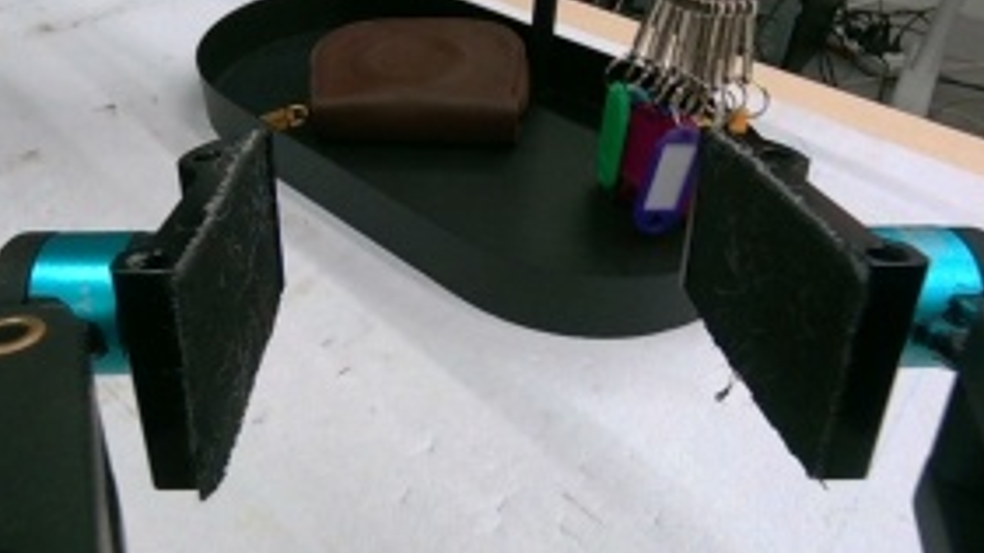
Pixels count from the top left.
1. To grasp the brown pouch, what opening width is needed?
~10.2 centimetres.
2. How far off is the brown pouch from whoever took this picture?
~36.1 centimetres.
